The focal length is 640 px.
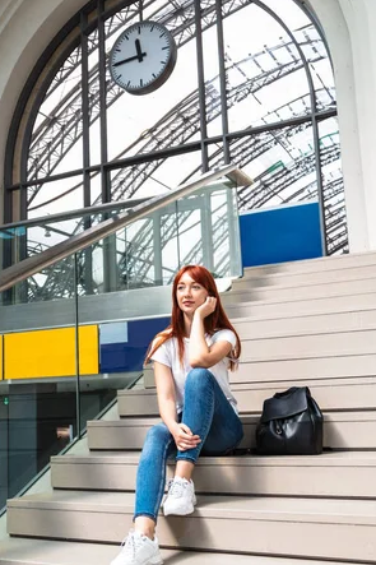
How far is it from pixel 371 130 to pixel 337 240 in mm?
1405

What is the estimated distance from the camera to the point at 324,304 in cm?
384

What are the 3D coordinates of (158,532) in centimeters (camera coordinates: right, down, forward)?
(-10, 83, 212)

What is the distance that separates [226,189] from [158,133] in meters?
3.26

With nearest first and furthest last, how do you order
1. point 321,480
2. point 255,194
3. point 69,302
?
point 321,480
point 69,302
point 255,194

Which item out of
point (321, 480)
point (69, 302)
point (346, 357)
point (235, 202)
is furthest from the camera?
point (235, 202)

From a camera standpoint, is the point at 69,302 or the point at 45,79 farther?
the point at 45,79

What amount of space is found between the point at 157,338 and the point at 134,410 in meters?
0.67

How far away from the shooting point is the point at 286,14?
25.8 feet

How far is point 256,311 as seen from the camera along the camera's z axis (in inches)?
157

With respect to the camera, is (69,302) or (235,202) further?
(235,202)

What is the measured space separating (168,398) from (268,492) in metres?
0.49

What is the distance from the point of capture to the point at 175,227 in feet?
15.4

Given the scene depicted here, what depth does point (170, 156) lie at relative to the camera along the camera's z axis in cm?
825

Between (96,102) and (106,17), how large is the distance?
1.23 m

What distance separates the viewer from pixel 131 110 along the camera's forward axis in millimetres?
8533

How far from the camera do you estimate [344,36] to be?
23.5 feet

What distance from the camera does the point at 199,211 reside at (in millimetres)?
4883

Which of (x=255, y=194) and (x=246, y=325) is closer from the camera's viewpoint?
(x=246, y=325)

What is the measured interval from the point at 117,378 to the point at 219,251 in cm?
168

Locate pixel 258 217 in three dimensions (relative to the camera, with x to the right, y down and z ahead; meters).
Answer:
(0.85, -0.79, 7.88)

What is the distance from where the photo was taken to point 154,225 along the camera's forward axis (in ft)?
14.8

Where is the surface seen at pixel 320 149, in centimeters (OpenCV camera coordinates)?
(150, -151, 743)
